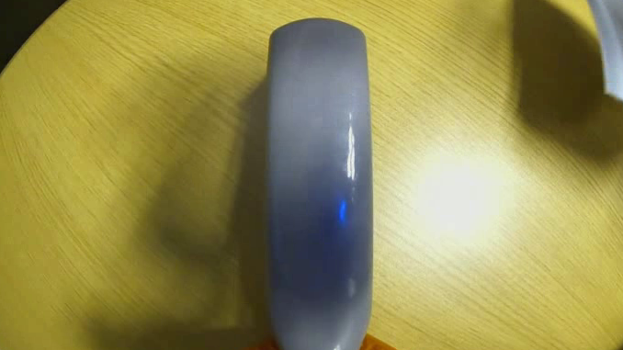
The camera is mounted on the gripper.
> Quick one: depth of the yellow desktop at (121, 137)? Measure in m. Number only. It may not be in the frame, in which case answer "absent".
0.121
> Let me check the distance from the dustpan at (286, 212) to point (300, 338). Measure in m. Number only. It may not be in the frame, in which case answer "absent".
absent
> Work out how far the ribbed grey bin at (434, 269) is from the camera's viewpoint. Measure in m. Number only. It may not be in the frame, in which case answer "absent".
absent
